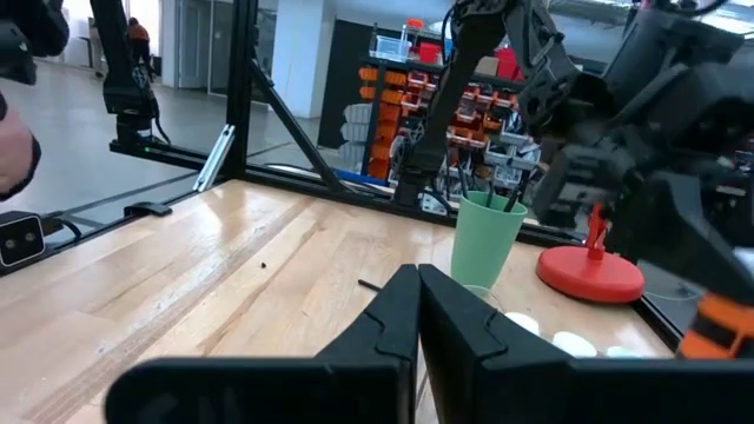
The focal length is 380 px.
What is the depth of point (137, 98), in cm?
76.0
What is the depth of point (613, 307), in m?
0.547
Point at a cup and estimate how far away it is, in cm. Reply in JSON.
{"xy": [488, 227], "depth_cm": 47.6}
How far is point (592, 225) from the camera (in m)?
0.572
